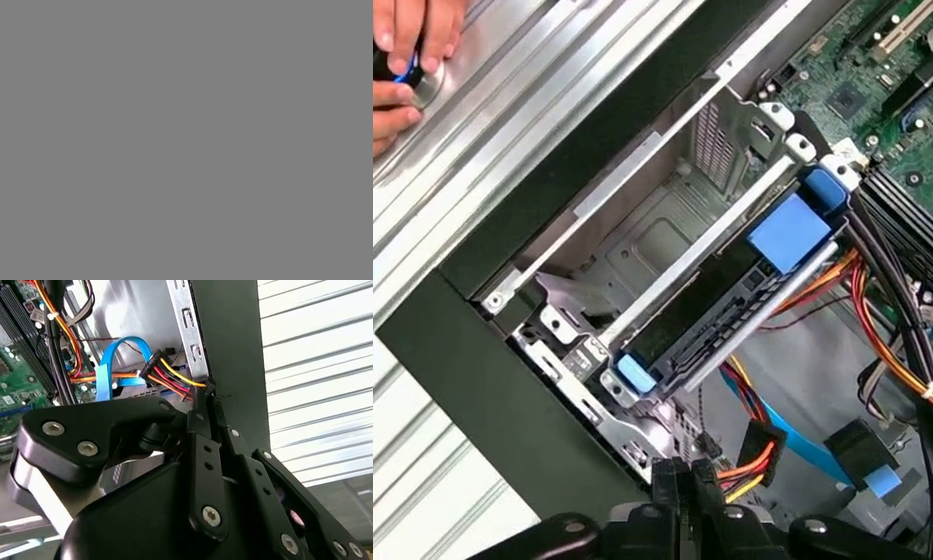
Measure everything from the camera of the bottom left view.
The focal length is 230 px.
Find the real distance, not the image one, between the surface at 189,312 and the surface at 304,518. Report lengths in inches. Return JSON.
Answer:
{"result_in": 4.7}
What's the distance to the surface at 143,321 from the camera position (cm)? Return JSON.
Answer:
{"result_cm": 29.4}
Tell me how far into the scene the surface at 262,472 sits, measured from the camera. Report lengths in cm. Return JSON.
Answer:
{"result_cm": 9.6}
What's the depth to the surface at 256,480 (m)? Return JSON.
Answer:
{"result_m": 0.088}
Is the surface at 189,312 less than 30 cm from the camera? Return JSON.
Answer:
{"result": true}
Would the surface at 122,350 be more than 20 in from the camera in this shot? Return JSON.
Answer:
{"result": false}
